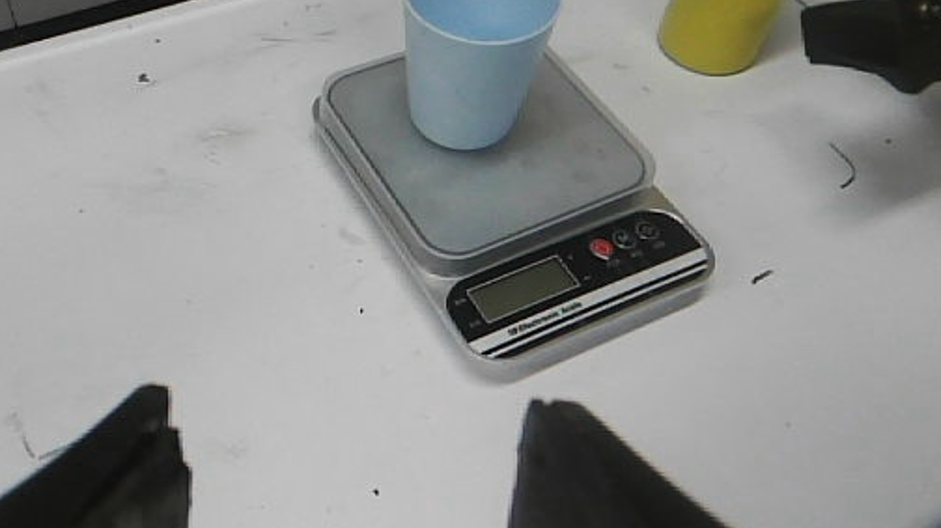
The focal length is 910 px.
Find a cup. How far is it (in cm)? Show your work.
Location: (480, 2)
Edges: (406, 47), (544, 47)
Size in the image = 544 - 406 = 138 px
Real size ≈ 6.6 cm
Depth = focal length · real size / size in the image = 910 · 6.6 / 138 = 43.5 cm
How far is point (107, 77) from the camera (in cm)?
56.4
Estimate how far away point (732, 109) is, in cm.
56.9
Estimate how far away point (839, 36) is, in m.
0.467
